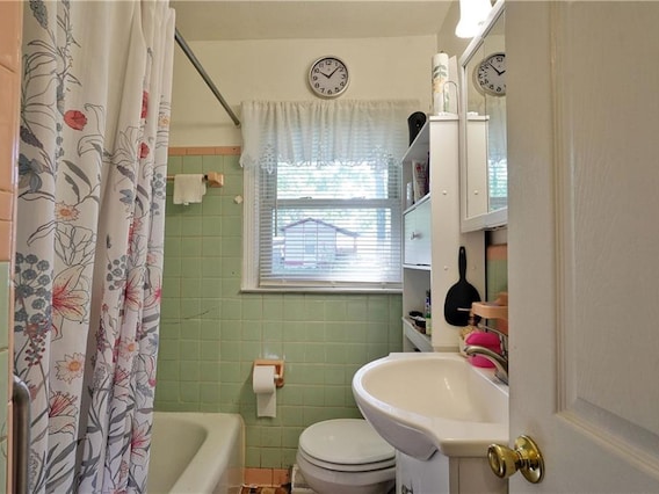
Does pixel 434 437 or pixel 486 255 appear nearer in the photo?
pixel 434 437

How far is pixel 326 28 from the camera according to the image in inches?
71.2

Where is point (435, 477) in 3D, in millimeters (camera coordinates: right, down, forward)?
(235, 513, 768)

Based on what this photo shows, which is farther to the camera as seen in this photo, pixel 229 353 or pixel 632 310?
pixel 229 353

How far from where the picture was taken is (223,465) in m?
1.38

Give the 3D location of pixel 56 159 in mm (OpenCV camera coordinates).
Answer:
(-485, -155, 579)

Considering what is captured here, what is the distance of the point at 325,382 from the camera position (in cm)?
180

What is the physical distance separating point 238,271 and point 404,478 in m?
1.22

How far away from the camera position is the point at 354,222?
6.23ft

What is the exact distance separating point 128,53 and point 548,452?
114 centimetres

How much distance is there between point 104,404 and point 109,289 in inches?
10.0

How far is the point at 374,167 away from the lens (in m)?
1.89

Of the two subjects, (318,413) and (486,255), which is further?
(318,413)

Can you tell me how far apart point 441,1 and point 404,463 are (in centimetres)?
195

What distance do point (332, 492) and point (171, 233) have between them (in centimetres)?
145

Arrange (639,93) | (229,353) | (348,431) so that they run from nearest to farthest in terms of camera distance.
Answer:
(639,93)
(348,431)
(229,353)

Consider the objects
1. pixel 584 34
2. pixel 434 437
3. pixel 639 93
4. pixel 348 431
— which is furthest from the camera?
pixel 348 431

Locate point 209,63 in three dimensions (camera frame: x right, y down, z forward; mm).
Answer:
(-688, -1049, 1902)

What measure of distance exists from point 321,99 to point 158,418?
1919mm

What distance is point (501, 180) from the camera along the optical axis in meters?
1.06

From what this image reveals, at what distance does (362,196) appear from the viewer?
1.90 metres

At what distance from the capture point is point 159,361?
5.98 feet

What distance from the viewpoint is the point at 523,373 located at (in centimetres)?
56
